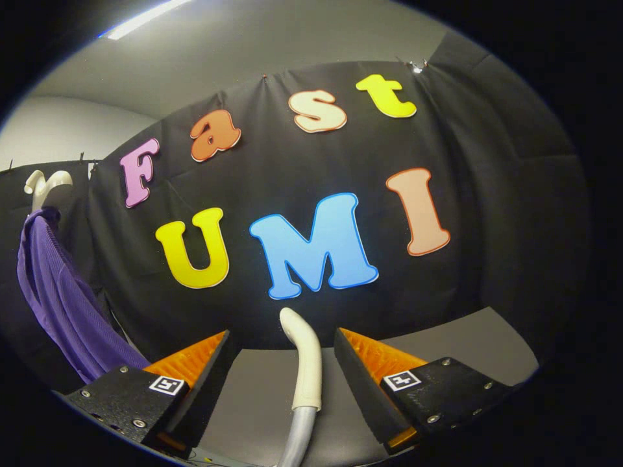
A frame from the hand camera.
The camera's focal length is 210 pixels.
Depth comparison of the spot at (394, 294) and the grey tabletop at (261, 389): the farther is the spot at (394, 294).
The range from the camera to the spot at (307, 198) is 618 millimetres.
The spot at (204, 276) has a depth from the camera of 641 millimetres.
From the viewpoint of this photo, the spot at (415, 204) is 580 millimetres away.
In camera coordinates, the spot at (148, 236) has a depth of 652 millimetres.
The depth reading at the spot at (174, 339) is 637 millimetres.
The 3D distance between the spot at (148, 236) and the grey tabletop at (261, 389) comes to 750 millimetres.
